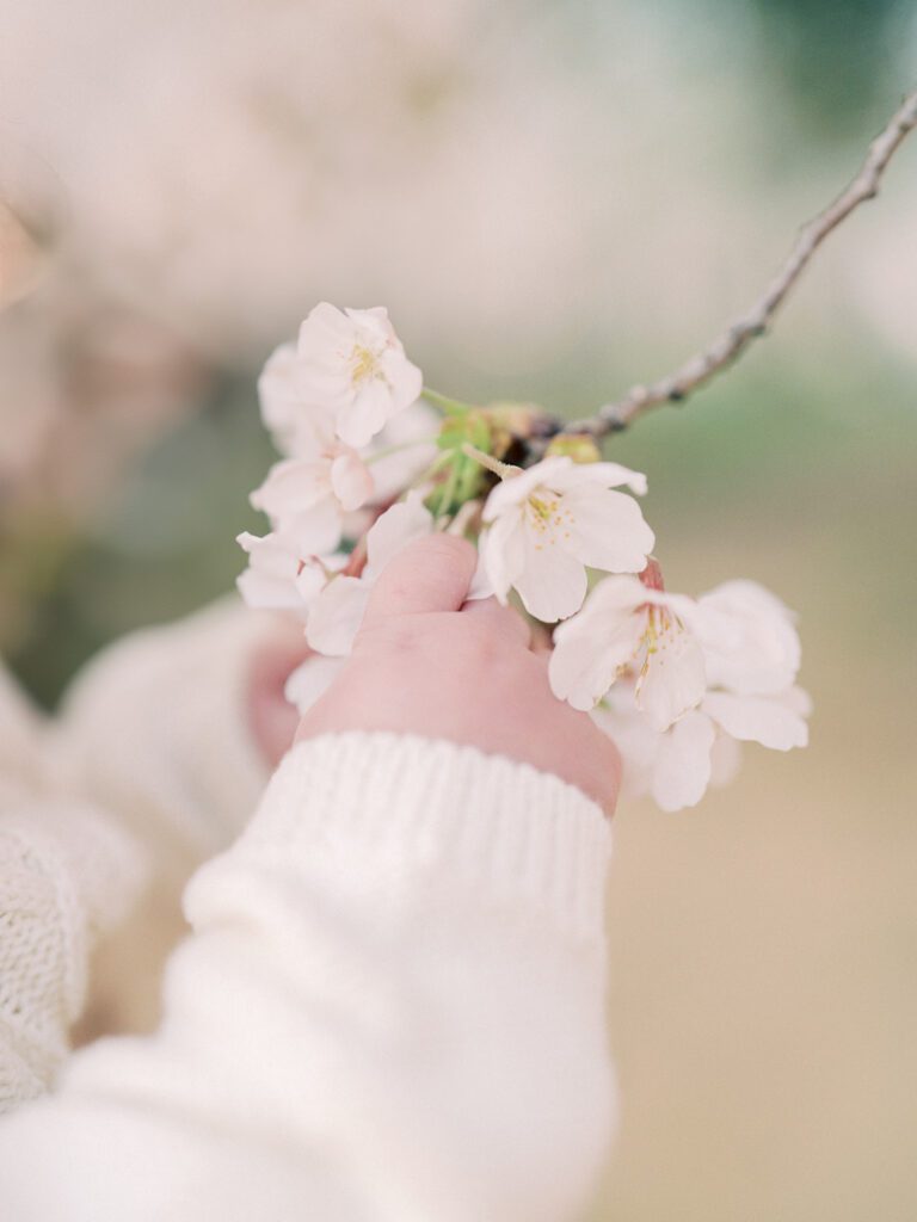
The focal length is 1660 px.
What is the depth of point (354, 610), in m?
0.325
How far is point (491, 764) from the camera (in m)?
0.300
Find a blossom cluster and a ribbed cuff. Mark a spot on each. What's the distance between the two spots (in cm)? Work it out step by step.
Blossom cluster: pixel (522, 548), depth: about 29.1 cm
Ribbed cuff: pixel (442, 818), depth: about 29.3 cm
Gap across the image: about 5.0 cm
Depth gap = 29.3 - 29.1 = 0.2 cm
Distance = sqrt(gap across the image^2 + depth gap^2) = sqrt(5.0^2 + 0.2^2) = 5.0 cm
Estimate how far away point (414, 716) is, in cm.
30.6
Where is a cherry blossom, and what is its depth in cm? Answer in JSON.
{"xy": [725, 704], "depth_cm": 30.6}
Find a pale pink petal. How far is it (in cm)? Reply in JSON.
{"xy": [746, 639], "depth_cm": 28.6}
